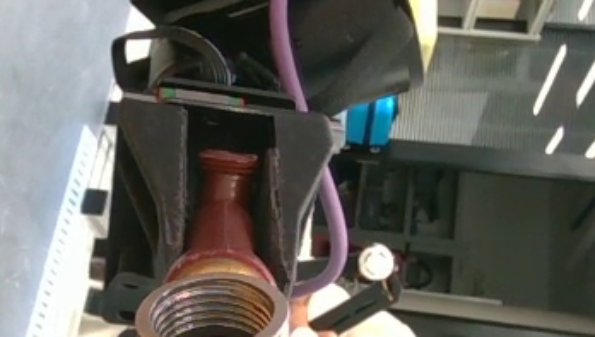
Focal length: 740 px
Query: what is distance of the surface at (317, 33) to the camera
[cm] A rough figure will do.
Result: From the viewpoint of this photo, the surface at (317, 33) is 33 cm away.
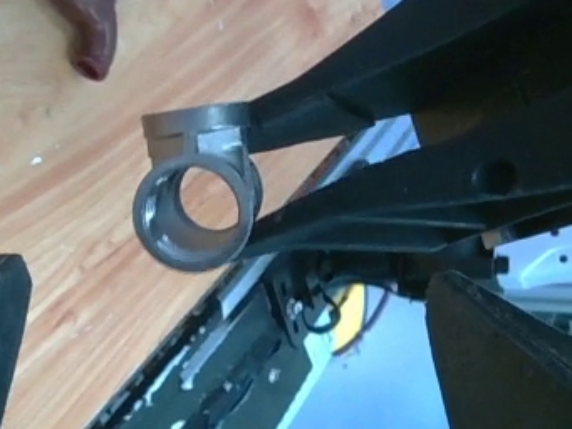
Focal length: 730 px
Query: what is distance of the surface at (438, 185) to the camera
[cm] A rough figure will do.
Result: From the viewpoint of this photo, the surface at (438, 185) is 17 cm away.
